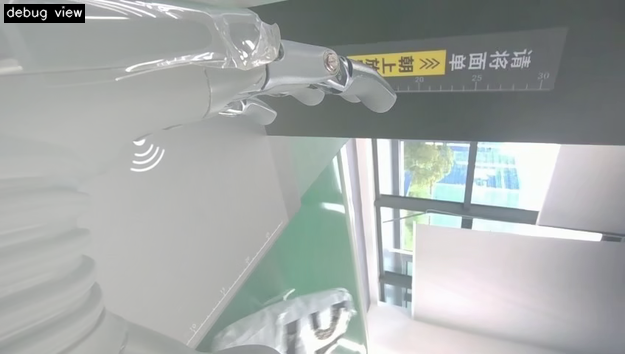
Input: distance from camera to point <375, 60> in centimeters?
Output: 26.5 cm
